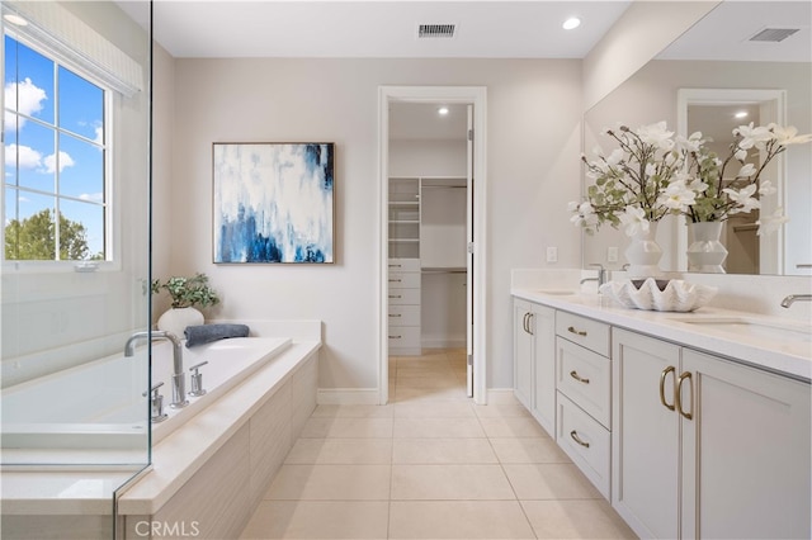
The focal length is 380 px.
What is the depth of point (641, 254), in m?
1.830
